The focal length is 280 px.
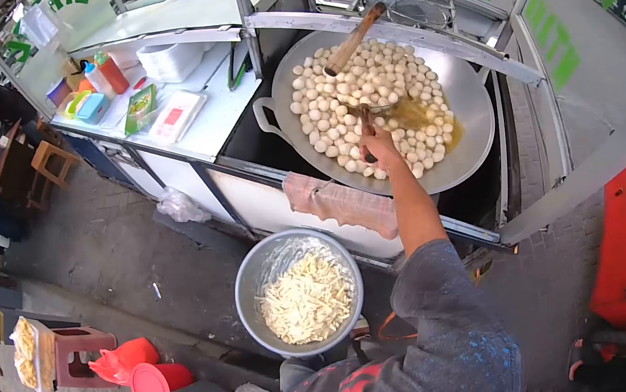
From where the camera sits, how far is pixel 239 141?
2.666 feet

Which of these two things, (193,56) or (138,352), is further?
(138,352)

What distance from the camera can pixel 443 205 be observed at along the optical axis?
45.07 inches

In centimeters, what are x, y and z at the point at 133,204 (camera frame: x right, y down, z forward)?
(-139.2, 4.2, 185.8)

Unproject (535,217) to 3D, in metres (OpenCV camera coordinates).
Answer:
(0.479, 0.037, 0.464)

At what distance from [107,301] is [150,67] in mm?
1790

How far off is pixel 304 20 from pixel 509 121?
692 millimetres

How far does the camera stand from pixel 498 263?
3.883ft

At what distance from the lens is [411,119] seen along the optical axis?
864mm

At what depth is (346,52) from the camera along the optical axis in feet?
1.707

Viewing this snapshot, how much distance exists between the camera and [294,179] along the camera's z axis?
26.17 inches

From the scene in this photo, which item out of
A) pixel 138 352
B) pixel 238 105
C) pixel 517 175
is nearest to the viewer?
pixel 517 175

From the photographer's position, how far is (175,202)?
1.042m

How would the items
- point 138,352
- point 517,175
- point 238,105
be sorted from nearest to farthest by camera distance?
point 517,175 < point 238,105 < point 138,352

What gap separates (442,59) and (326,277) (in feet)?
2.988

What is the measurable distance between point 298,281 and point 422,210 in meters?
0.684

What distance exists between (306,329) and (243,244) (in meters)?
0.473

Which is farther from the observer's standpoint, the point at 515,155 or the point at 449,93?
the point at 449,93

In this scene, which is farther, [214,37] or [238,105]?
[238,105]

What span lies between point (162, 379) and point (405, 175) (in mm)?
1240

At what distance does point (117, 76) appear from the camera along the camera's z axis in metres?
0.839

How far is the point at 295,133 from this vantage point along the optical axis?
785 mm

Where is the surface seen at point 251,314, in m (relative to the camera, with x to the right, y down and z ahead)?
(-0.229, 0.435, 0.954)
